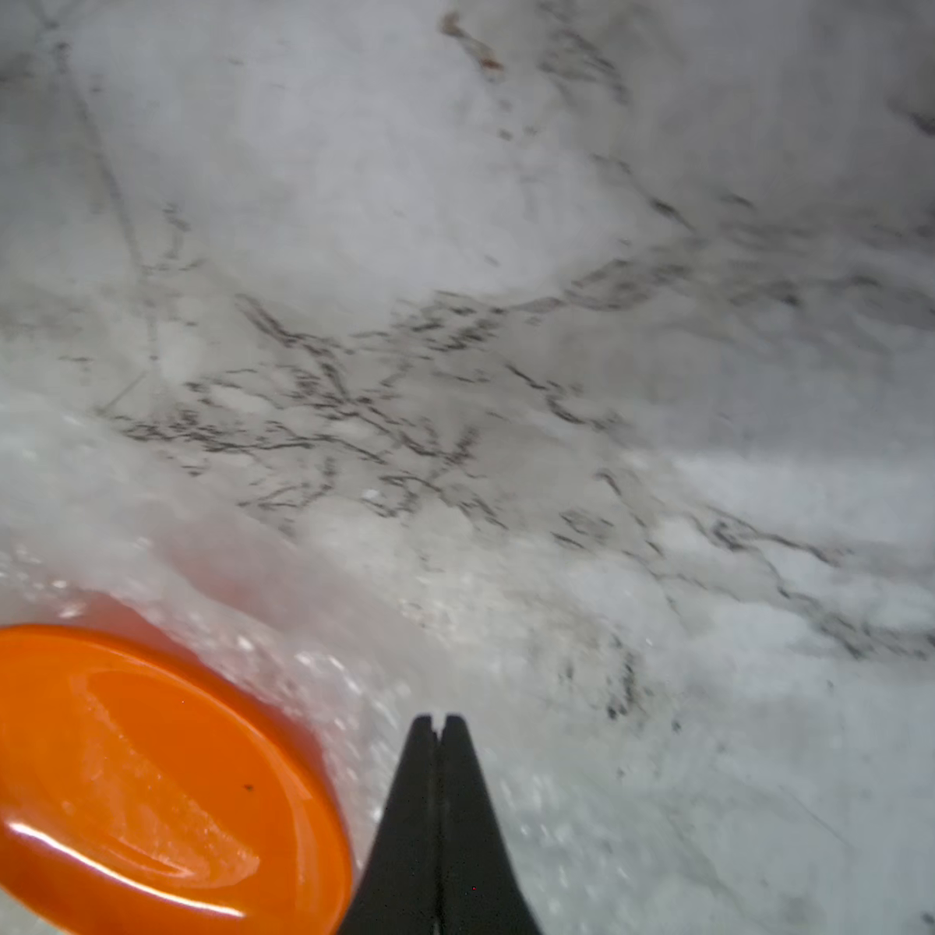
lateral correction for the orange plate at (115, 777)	12 cm to the left
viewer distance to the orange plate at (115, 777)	20 cm
